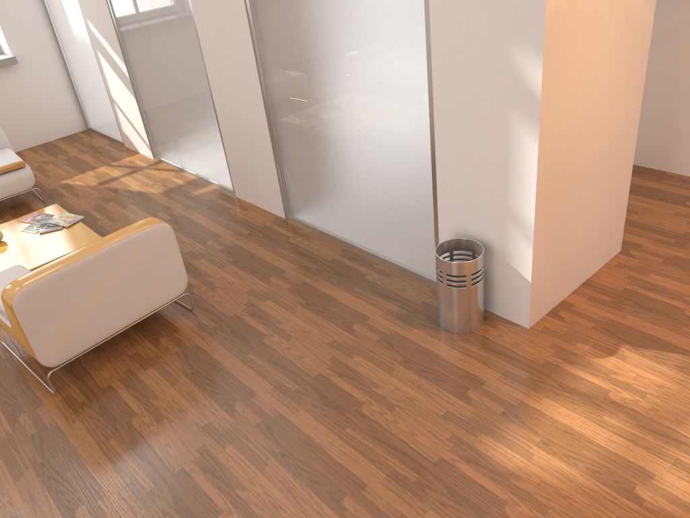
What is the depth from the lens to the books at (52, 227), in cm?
465.1
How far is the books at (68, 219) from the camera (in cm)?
469.3
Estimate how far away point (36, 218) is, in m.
4.809
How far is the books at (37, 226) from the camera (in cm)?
468.7
